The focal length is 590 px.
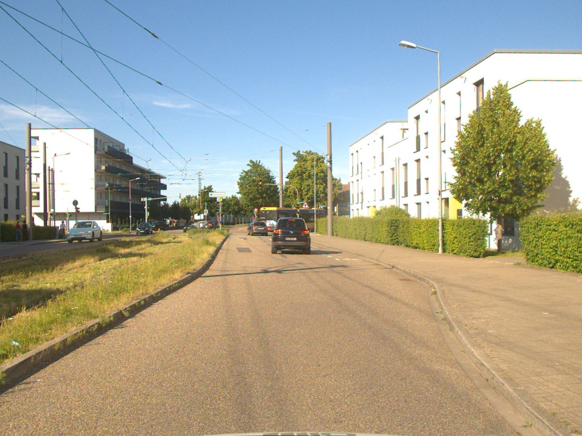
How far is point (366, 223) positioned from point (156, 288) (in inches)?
1147

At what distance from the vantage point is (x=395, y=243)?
111 feet

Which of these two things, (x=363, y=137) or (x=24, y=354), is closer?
(x=24, y=354)

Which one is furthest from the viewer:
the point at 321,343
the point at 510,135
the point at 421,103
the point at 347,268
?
the point at 421,103

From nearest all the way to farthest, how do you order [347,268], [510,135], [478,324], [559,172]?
[478,324] → [347,268] → [510,135] → [559,172]

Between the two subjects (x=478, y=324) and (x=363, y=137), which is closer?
(x=478, y=324)

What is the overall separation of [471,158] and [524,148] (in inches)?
79.8

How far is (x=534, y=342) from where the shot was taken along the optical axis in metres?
6.88

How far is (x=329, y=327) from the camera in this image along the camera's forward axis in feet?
27.8

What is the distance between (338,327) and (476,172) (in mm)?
15721

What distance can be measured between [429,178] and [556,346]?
32.2m

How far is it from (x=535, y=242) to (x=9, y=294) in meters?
14.4

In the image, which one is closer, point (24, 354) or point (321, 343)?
point (24, 354)

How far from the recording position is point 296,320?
359 inches

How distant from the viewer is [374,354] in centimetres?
688

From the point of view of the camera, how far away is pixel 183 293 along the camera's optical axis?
11871 millimetres

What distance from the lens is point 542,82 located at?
2529cm

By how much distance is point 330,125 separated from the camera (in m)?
54.1

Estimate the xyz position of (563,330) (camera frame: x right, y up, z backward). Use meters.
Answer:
(3.47, -1.37, -7.56)

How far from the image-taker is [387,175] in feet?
159

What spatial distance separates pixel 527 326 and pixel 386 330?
6.08 feet

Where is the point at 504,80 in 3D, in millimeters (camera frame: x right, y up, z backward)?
(10261, 6316, -28389)

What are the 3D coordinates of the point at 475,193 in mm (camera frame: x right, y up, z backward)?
(7424, 946, -23814)
